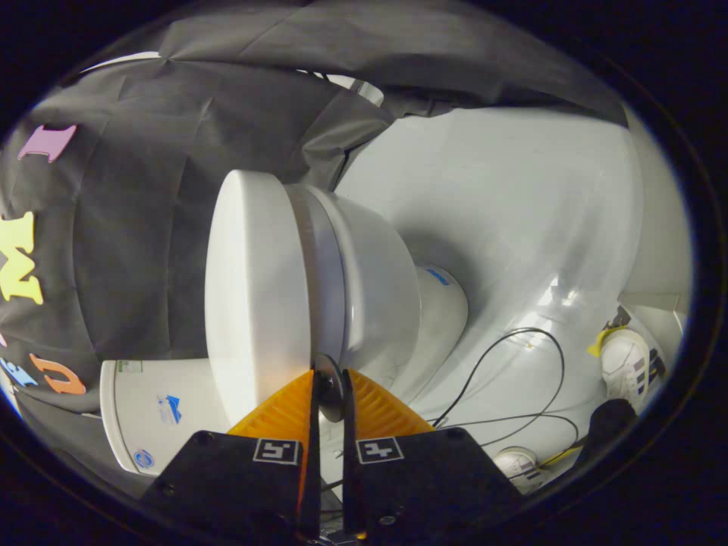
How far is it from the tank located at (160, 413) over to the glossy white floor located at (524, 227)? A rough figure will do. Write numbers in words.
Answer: eighty-five centimetres
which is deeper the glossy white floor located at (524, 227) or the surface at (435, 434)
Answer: the glossy white floor located at (524, 227)
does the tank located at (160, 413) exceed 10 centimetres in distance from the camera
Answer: yes
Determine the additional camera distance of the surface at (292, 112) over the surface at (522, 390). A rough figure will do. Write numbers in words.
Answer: thirty-five centimetres
